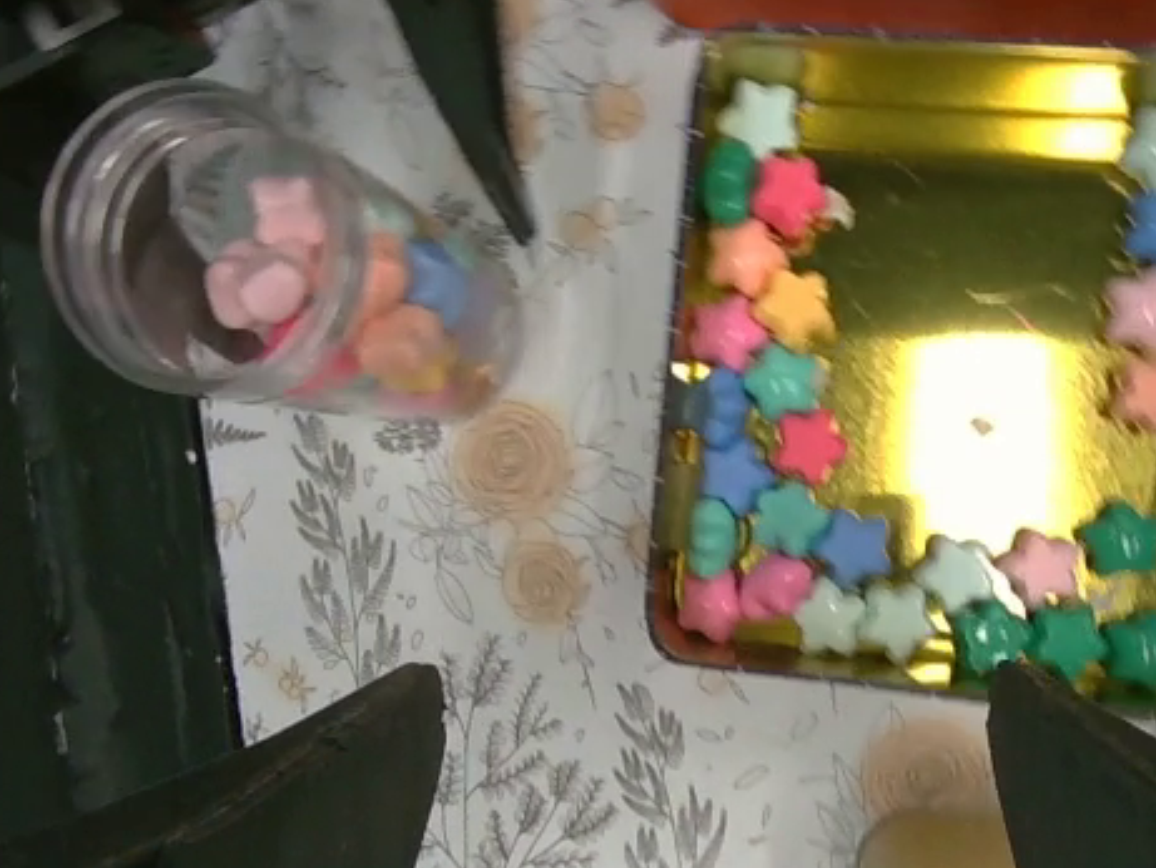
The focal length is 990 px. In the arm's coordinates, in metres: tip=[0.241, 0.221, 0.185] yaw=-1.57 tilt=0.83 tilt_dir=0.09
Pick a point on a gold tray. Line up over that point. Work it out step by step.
Gold tray: pixel (971, 154)
Where the gripper would land: (772, 600)
Error right in the picture ≈ 0.058 m
Error up in the picture ≈ 0.135 m
Picture right, in the arm's axes = (cos(yaw), sin(yaw)) = (cos(-1.57), sin(-1.57)) = (0.001, -1.000)
Picture up, in the arm's axes = (-sin(yaw), cos(yaw)) = (1.000, 0.001)
Move = error right × picture right + error up × picture up = 0.058 × (0.001, -1.000) + 0.135 × (1.000, 0.001) = (0.135, -0.058) m
Goal = tip + move = (0.241, 0.221) + (0.135, -0.058) = (0.376, 0.163) m
Length of the move = √(0.135² + (-0.058)²) = 0.147 m
Lined up to begin with (within 0.02 m)? 0.147 ≥ 0.02, so no
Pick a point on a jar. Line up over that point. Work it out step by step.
Jar: pixel (226, 262)
Where the gripper would land: (772, 600)
Error right in the picture ≈ -0.123 m
Error up in the picture ≈ 0.084 m
Picture right, in the arm's axes = (cos(yaw), sin(yaw)) = (cos(-1.57), sin(-1.57)) = (0.001, -1.000)
Picture up, in the arm's axes = (-sin(yaw), cos(yaw)) = (1.000, 0.001)
Move = error right × picture right + error up × picture up = -0.123 × (0.001, -1.000) + 0.084 × (1.000, 0.001) = (0.084, 0.123) m
Goal = tip + move = (0.241, 0.221) + (0.084, 0.123) = (0.325, 0.344) m
Length of the move = √(0.084² + 0.123²) = 0.149 m
Lined up to begin with (within 0.02 m)? 0.149 ≥ 0.02, so no
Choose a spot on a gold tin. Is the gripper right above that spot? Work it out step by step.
Gold tin: pixel (921, 861)
Where the gripper would land: (772, 600)
Error right in the picture ≈ 0.043 m
Error up in the picture ≈ -0.071 m
Picture right, in the arm's axes = (cos(yaw), sin(yaw)) = (cos(-1.57), sin(-1.57)) = (0.001, -1.000)
Picture up, in the arm's axes = (-sin(yaw), cos(yaw)) = (1.000, 0.001)
Move = error right × picture right + error up × picture up = 0.043 × (0.001, -1.000) + (-0.071) × (1.000, 0.001) = (-0.071, -0.043) m
Goal = tip + move = (0.241, 0.221) + (-0.071, -0.043) = (0.170, 0.178) m
Length of the move = √((-0.071)² + (-0.043)²) = 0.083 m
Lined up (within 0.02 m)? 0.083 ≥ 0.02, so no
